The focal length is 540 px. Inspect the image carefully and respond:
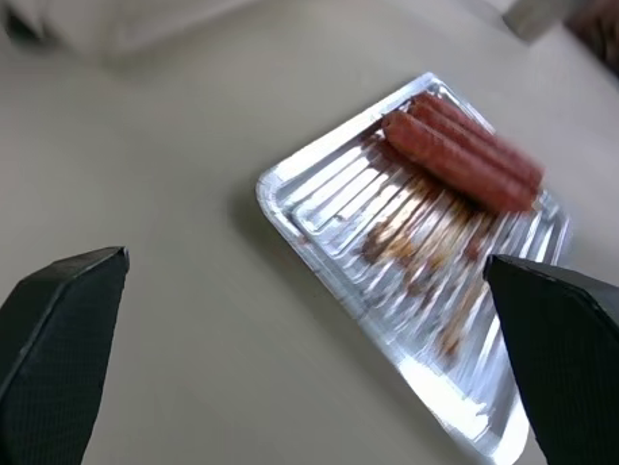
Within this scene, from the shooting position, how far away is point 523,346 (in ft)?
0.29

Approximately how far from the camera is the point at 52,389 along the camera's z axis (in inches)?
2.54

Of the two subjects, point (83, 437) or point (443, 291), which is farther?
point (443, 291)

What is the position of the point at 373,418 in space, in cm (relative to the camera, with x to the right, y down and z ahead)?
(2.2, 6.5, 18.8)

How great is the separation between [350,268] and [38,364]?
0.556ft

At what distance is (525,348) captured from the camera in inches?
3.46

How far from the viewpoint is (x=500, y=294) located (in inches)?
3.89

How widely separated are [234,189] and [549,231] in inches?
8.07

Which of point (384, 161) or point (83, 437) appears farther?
point (384, 161)

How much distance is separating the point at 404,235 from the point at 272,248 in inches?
3.05

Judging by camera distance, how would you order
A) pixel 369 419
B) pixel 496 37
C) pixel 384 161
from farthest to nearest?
pixel 496 37 → pixel 384 161 → pixel 369 419

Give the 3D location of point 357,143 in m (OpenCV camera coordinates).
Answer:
(0.024, -0.046, 0.278)

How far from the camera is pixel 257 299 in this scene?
0.622 feet

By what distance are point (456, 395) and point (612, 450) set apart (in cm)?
15.2

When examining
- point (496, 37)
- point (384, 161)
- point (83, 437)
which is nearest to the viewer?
point (83, 437)

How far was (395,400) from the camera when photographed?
0.20 m

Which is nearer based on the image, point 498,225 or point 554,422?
point 554,422

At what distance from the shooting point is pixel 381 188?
0.887 feet

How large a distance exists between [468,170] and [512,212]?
40 mm

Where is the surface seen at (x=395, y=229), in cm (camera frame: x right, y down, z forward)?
(4.0, -0.2, 25.7)

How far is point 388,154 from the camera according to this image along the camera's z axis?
0.29m

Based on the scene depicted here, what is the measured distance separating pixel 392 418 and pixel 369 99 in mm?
181

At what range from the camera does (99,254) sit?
0.09m
